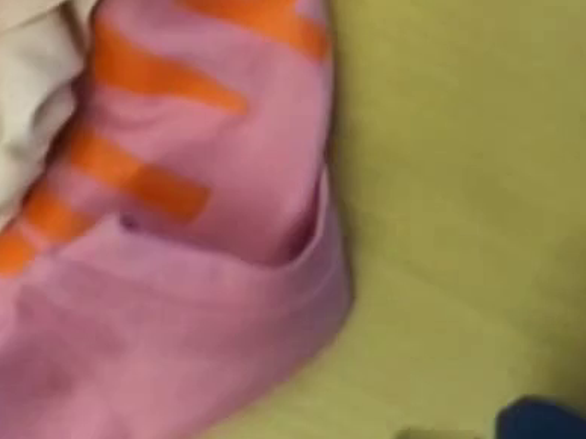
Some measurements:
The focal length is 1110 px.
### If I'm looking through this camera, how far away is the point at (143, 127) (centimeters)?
Approximately 26.1 cm

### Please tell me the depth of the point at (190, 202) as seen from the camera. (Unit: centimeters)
Approximately 25.9 cm

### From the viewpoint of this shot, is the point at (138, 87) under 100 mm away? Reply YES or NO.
NO

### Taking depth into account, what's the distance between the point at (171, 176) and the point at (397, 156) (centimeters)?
Approximately 5.0 cm

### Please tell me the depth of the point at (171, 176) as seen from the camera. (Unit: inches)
Approximately 10.2 in

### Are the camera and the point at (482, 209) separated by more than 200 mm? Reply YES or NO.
YES

